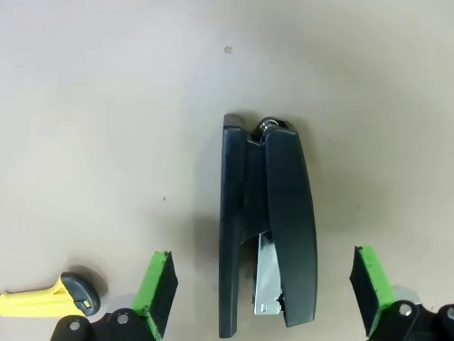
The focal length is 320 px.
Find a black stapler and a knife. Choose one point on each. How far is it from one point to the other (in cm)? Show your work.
Black stapler: pixel (266, 222), depth ≈ 14.9 cm
Knife: pixel (42, 297), depth ≈ 19.8 cm
Difference across the image ≈ 17.6 cm
Depth difference = 19.8 − 14.9 = 4.9 cm
Straight-line distance = √(difference across the image² + depth difference²) = √(17.6² + 4.9²) = 18.3 cm
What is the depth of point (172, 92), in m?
0.16
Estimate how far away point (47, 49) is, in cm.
14.8
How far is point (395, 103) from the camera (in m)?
0.15
